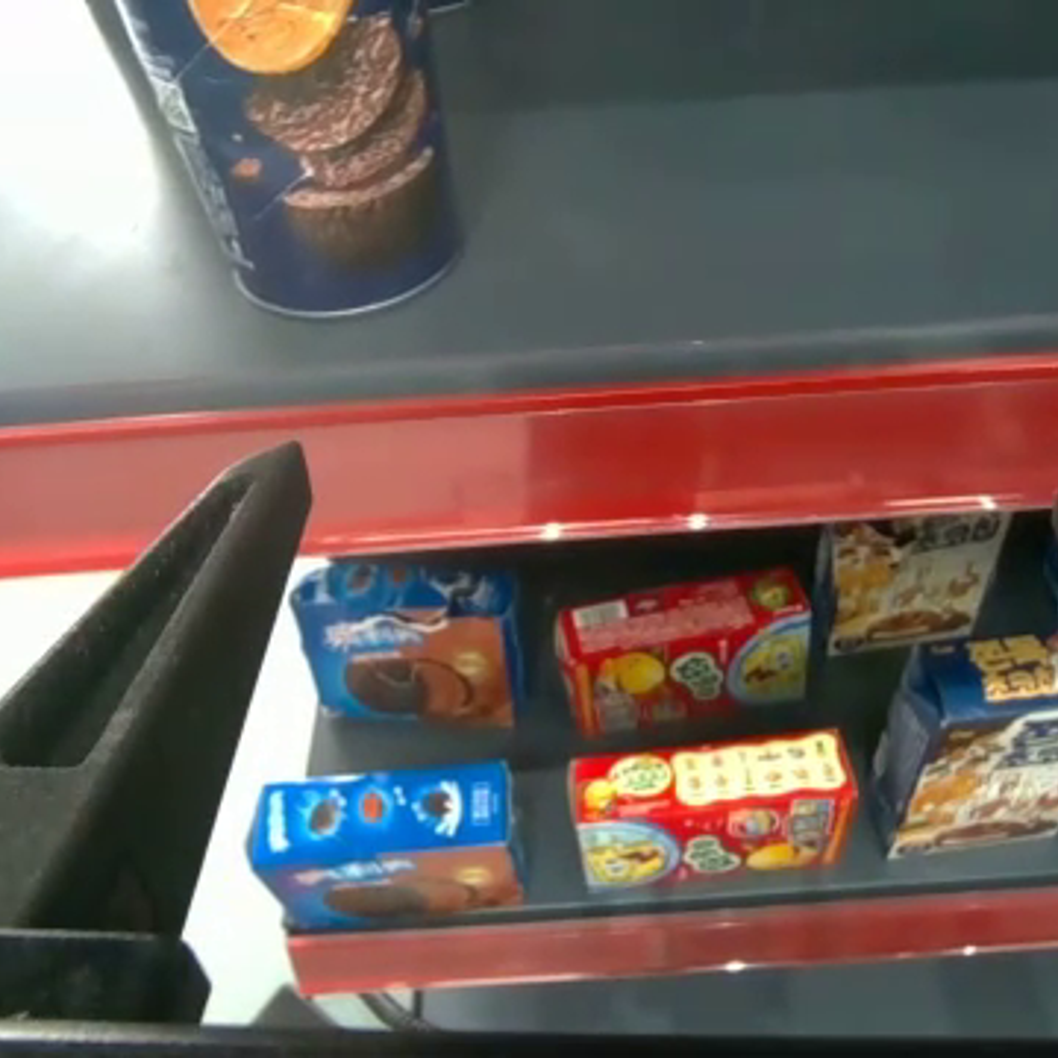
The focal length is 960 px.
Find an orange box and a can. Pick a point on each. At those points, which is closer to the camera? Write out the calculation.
Orange box: pixel (718, 809), depth ≈ 49.7 cm
Can: pixel (289, 77), depth ≈ 20.5 cm
Depths: 20.5 < 49.7
Closer to the camera: can
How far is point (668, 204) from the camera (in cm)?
28.2
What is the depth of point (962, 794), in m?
0.505
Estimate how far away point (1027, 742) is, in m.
0.472
